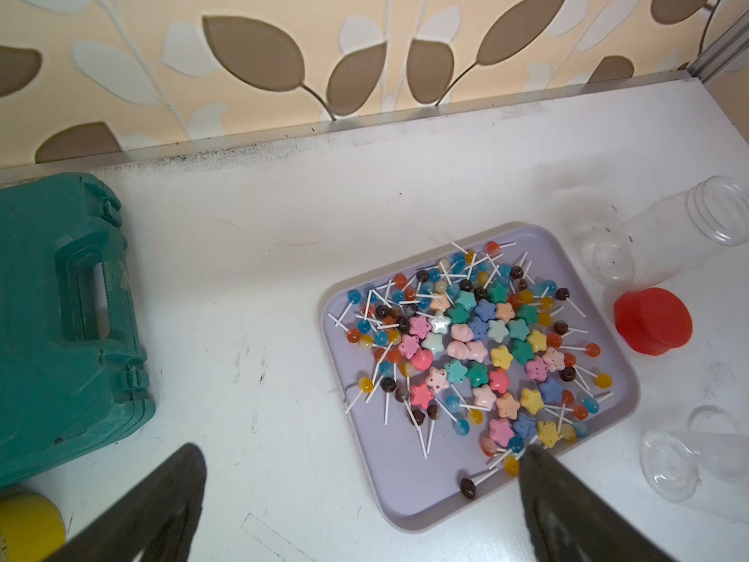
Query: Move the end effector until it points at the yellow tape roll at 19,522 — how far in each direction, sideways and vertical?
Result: Left by 10.2 in, down by 6.6 in.
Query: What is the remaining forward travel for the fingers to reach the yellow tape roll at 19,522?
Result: 2.9 in.
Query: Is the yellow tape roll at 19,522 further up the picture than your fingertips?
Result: No.
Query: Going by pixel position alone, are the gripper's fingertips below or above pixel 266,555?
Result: Above.
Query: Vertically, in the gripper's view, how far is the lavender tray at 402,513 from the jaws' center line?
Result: Down by 8.7 in.
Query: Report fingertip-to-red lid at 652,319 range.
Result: 16.3 in.
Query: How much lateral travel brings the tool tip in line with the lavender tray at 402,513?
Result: Right by 1.4 in.
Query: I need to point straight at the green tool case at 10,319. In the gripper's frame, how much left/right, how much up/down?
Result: Left by 11.5 in, down by 2.2 in.
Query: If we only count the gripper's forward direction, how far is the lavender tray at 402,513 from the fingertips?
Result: 4.3 in.
